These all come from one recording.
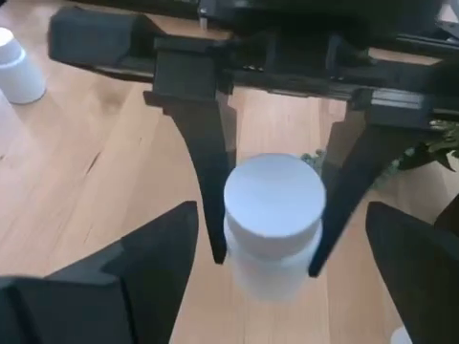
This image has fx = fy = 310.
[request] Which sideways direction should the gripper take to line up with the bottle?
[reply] left
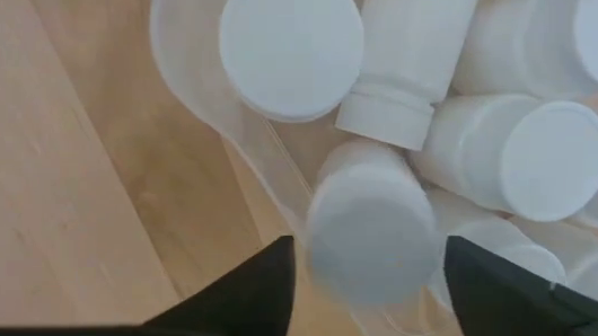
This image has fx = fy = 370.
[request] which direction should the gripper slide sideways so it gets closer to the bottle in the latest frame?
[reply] right
